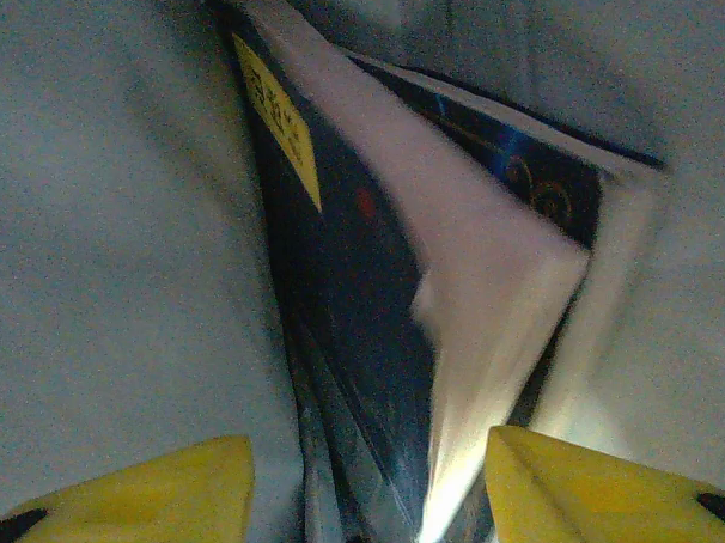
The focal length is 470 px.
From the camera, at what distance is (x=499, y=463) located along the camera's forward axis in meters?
0.084

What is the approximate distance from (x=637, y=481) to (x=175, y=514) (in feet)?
0.217

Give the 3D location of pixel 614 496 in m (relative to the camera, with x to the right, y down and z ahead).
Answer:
(0.038, 0.034, 0.070)

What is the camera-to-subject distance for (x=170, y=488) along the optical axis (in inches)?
2.76

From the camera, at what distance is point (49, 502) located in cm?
6.6

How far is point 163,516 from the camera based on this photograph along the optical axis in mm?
62

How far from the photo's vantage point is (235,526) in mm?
82

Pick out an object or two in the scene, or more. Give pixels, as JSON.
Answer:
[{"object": "yellow label", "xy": [279, 115]}]

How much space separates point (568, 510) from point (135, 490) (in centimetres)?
6.3

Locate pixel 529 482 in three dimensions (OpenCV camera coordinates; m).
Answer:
(0.025, 0.032, 0.070)

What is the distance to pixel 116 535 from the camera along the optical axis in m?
0.058

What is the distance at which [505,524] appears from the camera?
8.2 cm

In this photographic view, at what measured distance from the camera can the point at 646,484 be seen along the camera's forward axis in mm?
67
